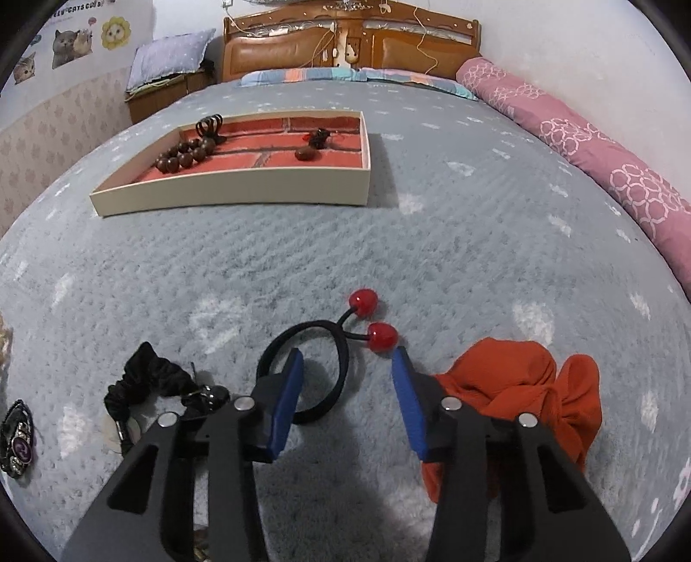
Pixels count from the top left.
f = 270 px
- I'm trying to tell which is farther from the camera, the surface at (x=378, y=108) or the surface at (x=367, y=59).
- The surface at (x=367, y=59).
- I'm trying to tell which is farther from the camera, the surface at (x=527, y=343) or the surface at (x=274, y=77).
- The surface at (x=274, y=77).
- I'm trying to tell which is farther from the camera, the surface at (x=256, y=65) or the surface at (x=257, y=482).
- The surface at (x=256, y=65).
